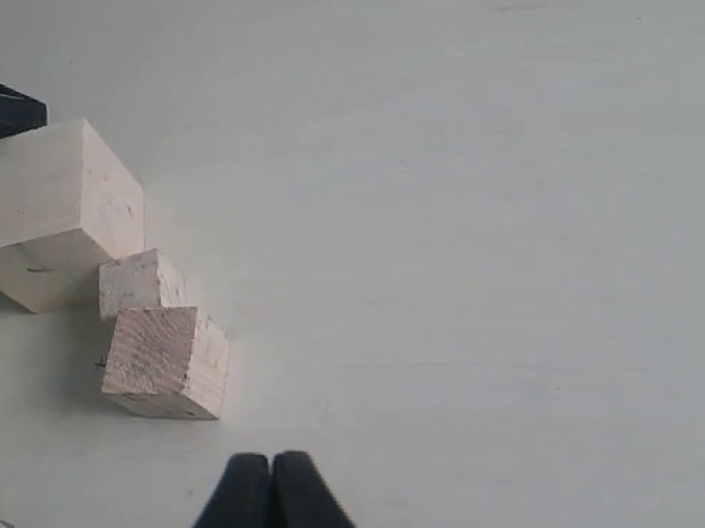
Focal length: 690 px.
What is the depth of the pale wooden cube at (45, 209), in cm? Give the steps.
Actual size ≈ 10.7 cm
Edge pixels: (24, 132), (71, 303)
Size in the image = √((71 - 24)² + (303 - 132)²) = 177 px
Distance = focal length · actual size / size in the image = 690 · 10.7 / 177 = 41.7 cm
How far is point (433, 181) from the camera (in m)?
0.414
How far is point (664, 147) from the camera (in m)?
0.379
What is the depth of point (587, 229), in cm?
37.3
